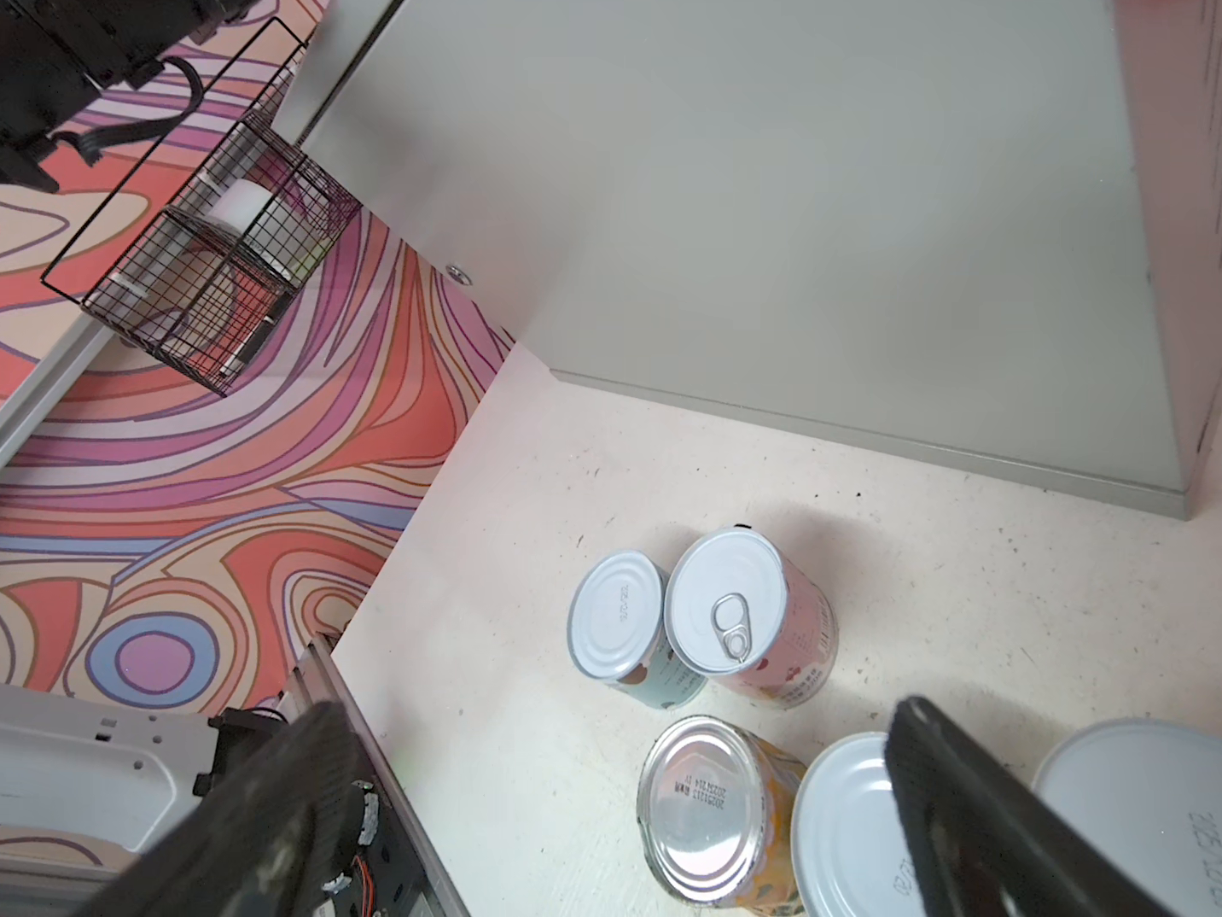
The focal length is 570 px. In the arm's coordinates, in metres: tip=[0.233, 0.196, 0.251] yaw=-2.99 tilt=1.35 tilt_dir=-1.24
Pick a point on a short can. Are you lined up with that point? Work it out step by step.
Short can: pixel (716, 779)
Going straight down, the gripper lands at: (987, 912)
Gap right in the image ≈ -0.075 m
Gap up in the image ≈ 0.041 m
Image right, in the arm's axes = (cos(yaw), sin(yaw)) = (cos(-2.99), sin(-2.99)) = (-0.989, -0.151)
Image up, in the arm's axes = (-sin(yaw), cos(yaw)) = (0.151, -0.989)
Move = gap right × image right + gap up × image up = -0.075 × (-0.989, -0.151) + 0.041 × (0.151, -0.989) = (0.080, -0.029) m
Target = tip + move = (0.233, 0.196) + (0.080, -0.029) = (0.313, 0.167) m
Length of the move = √(0.080² + (-0.029)²) = 0.085 m
Lined up (within 0.02 m)? 0.085 ≥ 0.02, so no
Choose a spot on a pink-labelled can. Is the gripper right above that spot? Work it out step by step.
Pink-labelled can: pixel (750, 623)
Going straight down, the gripper lands at: (987, 912)
Gap right in the image ≈ -0.052 m
Gap up in the image ≈ 0.105 m
Image right, in the arm's axes = (cos(yaw), sin(yaw)) = (cos(-2.99), sin(-2.99)) = (-0.989, -0.151)
Image up, in the arm's axes = (-sin(yaw), cos(yaw)) = (0.151, -0.989)
Move = gap right × image right + gap up × image up = -0.052 × (-0.989, -0.151) + 0.105 × (0.151, -0.989) = (0.067, -0.096) m
Target = tip + move = (0.233, 0.196) + (0.067, -0.096) = (0.300, 0.100) m
Length of the move = √(0.067² + (-0.096)²) = 0.117 m
Lined up (within 0.02 m)? 0.117 ≥ 0.02, so no
